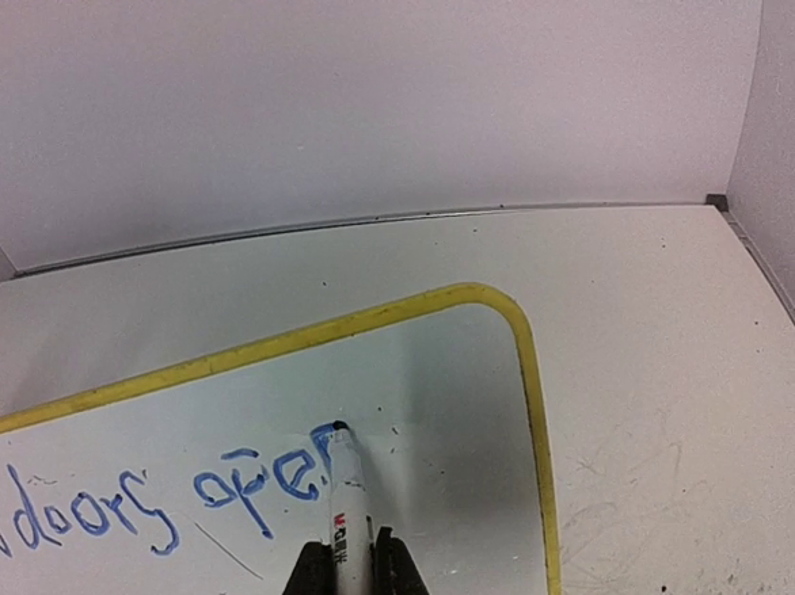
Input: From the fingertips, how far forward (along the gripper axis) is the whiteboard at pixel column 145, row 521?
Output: 4.4 centimetres.
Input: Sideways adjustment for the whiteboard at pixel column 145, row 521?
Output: Left: 7.8 centimetres.
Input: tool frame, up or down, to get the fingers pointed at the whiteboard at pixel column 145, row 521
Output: Down.
